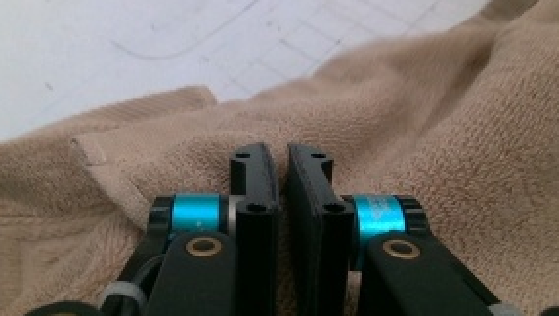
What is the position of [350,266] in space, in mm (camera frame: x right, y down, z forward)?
(14, 21, 85)

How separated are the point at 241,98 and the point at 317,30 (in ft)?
0.216

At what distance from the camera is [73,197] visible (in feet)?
0.508

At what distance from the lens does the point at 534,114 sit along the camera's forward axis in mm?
150

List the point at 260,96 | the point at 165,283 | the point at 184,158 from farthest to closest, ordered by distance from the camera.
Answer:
the point at 260,96
the point at 184,158
the point at 165,283

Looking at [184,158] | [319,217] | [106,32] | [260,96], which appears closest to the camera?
[319,217]

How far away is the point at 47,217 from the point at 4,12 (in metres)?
0.152

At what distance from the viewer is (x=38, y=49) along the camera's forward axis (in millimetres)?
220

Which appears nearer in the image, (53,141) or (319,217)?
(319,217)

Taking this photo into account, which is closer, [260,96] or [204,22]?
[260,96]

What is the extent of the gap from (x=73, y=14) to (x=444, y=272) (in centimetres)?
24.5

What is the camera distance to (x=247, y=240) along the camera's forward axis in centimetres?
8.3

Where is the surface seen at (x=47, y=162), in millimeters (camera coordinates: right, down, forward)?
(-88, 2, 153)

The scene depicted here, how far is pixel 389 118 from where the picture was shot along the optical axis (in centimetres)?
17.6

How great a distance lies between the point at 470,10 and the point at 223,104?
6.37 inches

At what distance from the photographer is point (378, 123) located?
17.2 centimetres

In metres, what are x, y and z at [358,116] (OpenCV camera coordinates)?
(0.030, -0.016, 0.170)

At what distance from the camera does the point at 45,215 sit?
0.156 metres

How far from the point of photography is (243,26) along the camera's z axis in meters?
0.240

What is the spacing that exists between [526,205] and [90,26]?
226mm

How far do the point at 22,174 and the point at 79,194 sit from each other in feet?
0.077

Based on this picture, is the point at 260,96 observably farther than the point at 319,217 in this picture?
Yes

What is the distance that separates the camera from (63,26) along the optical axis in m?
0.231
